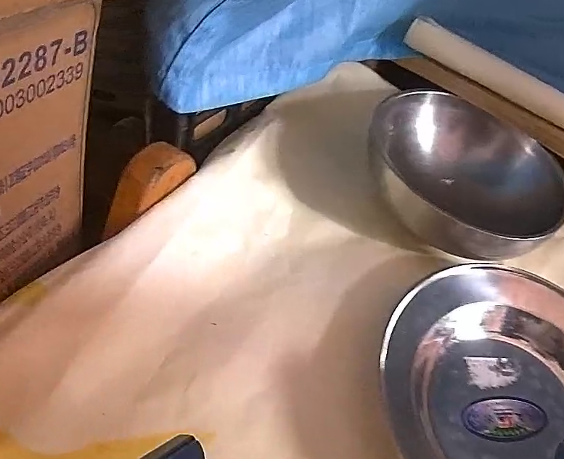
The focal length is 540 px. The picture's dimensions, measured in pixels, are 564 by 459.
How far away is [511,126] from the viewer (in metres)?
0.318

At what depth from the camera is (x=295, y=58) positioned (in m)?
0.287

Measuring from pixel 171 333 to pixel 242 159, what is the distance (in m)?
0.109

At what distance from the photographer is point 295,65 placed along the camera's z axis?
0.292 m

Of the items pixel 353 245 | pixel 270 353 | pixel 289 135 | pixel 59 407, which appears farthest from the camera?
pixel 289 135

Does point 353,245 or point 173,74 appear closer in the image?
point 173,74

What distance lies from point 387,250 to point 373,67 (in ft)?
0.445

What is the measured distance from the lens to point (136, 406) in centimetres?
20.1

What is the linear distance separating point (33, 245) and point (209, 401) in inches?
3.93

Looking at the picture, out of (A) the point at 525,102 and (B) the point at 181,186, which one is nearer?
(B) the point at 181,186

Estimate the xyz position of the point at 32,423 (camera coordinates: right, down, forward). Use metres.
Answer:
(-0.093, 0.064, 0.173)

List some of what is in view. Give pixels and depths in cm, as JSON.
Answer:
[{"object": "largest steel plate", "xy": [512, 407], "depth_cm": 24.1}]

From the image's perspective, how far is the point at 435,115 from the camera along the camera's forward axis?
319 mm

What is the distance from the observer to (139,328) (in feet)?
0.709

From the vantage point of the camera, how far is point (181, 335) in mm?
229

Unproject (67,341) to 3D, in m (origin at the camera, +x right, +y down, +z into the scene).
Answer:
(-0.084, 0.040, 0.195)

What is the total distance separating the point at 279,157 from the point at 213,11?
12.0 centimetres

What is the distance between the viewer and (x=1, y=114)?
167 mm
